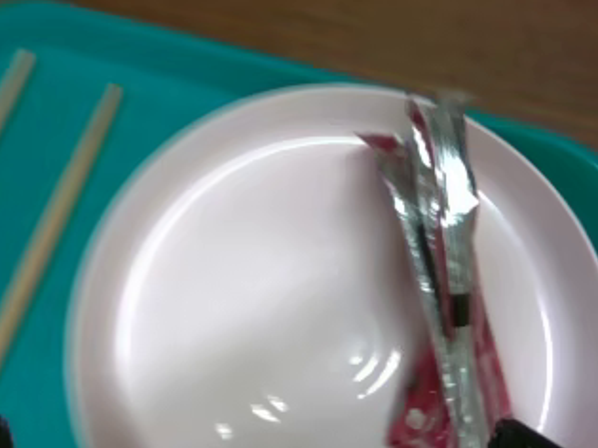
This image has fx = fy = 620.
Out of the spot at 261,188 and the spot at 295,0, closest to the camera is the spot at 261,188.
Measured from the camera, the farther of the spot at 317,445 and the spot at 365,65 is the spot at 365,65.
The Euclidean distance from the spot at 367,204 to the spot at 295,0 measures 10.4 cm.
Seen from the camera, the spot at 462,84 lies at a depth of 26.4 cm.
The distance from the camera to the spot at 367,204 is 24.1 cm.
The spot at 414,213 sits 19.7 cm from the camera.
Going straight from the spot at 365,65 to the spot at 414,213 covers 9.7 cm.
